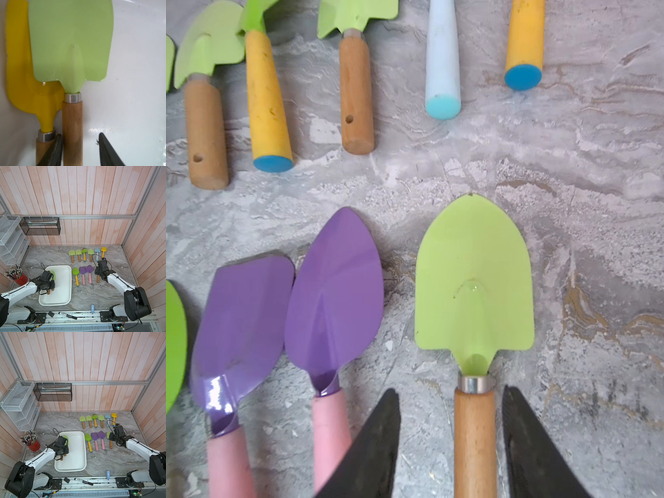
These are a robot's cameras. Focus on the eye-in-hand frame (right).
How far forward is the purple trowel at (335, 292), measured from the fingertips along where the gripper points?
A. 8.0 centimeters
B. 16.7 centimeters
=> A
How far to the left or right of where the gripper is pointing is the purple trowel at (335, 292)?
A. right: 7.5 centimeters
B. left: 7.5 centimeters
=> B
